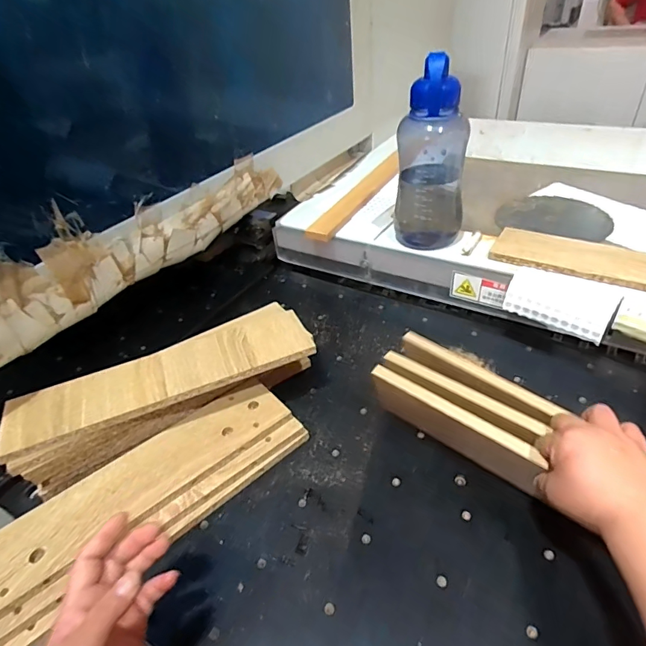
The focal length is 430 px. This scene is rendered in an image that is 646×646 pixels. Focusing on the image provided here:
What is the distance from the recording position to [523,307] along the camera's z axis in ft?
2.008

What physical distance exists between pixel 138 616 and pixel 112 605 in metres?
0.070

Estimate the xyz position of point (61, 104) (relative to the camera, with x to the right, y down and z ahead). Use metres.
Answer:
(-0.563, -0.470, 0.937)

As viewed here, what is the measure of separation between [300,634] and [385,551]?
0.113 m

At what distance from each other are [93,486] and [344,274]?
1.723 feet

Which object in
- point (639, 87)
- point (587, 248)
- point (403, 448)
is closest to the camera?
point (403, 448)

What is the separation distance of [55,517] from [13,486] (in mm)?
121

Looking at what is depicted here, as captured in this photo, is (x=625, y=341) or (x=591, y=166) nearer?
(x=625, y=341)

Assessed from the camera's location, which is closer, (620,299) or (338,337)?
(620,299)

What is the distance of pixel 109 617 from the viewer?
0.980 feet

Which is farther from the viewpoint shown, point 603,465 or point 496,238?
point 496,238

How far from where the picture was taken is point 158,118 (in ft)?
2.840

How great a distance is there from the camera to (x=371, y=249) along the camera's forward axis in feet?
2.442

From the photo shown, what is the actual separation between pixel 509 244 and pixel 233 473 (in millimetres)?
516

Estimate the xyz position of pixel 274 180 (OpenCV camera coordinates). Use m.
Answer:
(-0.087, -0.256, 0.782)

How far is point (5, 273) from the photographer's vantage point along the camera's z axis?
1.502 feet

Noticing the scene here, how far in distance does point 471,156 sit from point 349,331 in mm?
531

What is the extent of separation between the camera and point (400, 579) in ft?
1.423

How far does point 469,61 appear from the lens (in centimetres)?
184.9

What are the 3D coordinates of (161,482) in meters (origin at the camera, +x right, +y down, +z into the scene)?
(-0.181, 0.180, 0.489)

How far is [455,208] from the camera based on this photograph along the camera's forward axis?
68.3 cm

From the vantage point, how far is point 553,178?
2.875 feet

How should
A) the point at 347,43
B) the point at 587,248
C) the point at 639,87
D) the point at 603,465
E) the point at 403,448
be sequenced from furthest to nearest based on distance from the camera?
1. the point at 639,87
2. the point at 347,43
3. the point at 587,248
4. the point at 403,448
5. the point at 603,465
